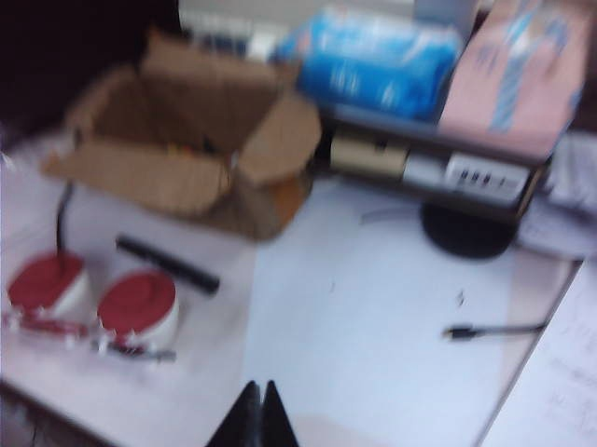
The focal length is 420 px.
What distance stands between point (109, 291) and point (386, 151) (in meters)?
0.324

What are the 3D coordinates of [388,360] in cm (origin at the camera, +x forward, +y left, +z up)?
(39.1, -7.8, -12.8)

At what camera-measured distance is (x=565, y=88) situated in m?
0.382

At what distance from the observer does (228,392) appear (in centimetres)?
37.4

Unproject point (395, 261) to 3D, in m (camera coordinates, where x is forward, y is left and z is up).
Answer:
(0.474, -0.103, -0.044)

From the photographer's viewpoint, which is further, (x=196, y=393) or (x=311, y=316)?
(x=311, y=316)

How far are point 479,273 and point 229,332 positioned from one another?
27.2cm

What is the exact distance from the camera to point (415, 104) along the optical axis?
17.33 inches

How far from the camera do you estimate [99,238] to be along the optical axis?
511 mm

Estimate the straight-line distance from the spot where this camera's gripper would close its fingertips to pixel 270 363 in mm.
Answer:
312

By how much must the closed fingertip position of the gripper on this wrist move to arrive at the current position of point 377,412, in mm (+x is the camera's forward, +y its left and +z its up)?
(263, -71, -123)

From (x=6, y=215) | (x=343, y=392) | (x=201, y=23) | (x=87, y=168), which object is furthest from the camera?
(x=201, y=23)

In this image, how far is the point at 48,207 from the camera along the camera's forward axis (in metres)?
0.554

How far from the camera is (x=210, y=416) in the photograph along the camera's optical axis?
1.180 feet

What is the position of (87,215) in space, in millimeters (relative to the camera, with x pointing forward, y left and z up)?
(541, 275, 8)

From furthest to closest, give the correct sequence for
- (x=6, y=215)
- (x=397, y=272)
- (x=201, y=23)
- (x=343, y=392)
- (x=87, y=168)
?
(x=201, y=23), (x=6, y=215), (x=397, y=272), (x=87, y=168), (x=343, y=392)

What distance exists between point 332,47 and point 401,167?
0.510ft

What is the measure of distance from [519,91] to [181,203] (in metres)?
0.322

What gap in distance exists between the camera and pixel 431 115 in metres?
0.443

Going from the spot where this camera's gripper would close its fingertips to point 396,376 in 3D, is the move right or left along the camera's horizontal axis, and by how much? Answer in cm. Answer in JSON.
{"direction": "right", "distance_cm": 9.2}

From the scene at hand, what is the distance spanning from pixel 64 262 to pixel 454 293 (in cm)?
38.5

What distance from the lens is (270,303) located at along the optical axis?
1.439ft

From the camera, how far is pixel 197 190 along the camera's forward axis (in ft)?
1.231

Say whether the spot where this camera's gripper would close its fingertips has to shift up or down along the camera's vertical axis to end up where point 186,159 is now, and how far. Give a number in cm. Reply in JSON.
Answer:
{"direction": "up", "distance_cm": 9.5}

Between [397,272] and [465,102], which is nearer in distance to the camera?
[465,102]

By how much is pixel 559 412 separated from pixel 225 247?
36.0cm
